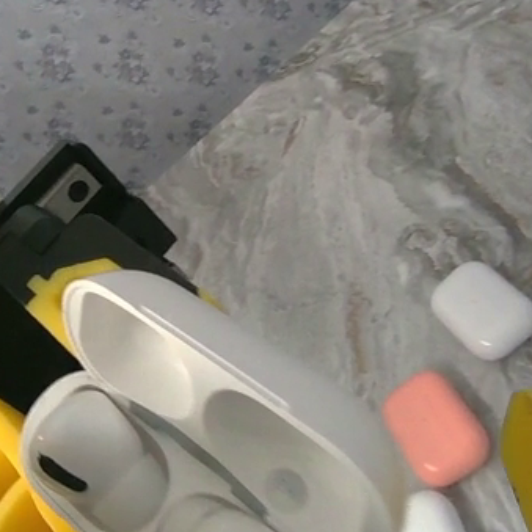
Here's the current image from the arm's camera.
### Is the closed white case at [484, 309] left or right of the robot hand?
Going by the photo, right.

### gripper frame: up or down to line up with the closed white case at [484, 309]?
Move the gripper down.

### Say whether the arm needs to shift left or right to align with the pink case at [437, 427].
Right for the pink case at [437, 427].

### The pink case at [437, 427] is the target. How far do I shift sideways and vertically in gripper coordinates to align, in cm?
It's 13.1 centimetres right and 18.6 centimetres down in the gripper's frame.

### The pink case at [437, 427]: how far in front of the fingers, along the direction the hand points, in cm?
I'd say 17.5 centimetres.

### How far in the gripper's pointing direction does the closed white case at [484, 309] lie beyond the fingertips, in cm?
22.1 centimetres ahead.

